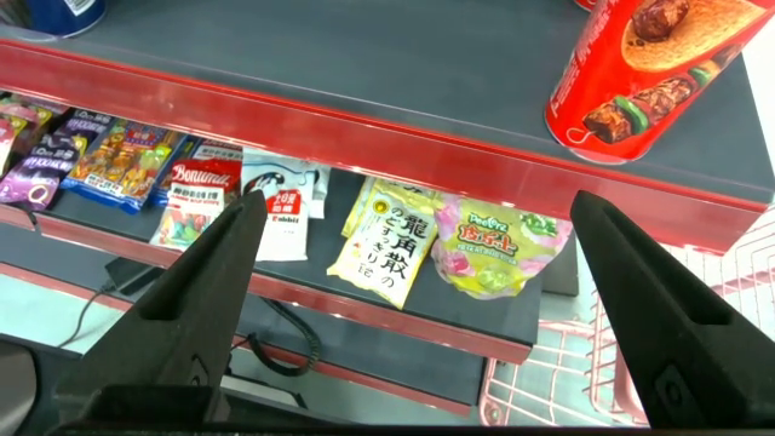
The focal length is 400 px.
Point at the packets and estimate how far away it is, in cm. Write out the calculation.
Location: (400, 236)
Endpoints: (347, 219), (427, 254)
Size in the image = √((427 − 347)² + (254 − 219)²) = 87 px
Real size ≈ 14.4 cm
Depth = focal length × real size / size in the image = 400 × 14.4 / 87 = 66.2 cm
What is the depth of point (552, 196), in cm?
24.9
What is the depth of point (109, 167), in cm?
69.3
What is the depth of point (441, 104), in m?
0.25
